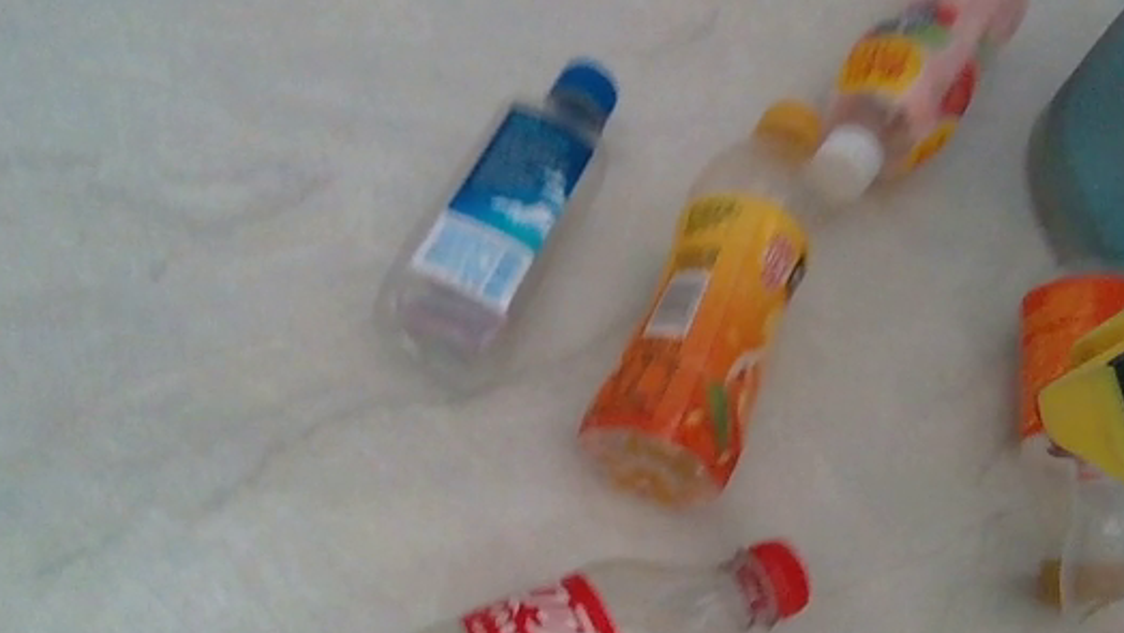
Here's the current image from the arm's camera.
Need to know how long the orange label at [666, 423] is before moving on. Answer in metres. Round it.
~0.13 metres.
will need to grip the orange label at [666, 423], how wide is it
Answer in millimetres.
~52 millimetres.
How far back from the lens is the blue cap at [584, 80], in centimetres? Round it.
~39 centimetres.
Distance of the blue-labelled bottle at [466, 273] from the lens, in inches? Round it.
~13 inches.
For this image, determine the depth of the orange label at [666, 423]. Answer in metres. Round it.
~0.31 metres.
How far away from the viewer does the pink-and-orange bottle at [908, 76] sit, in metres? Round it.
~0.41 metres.
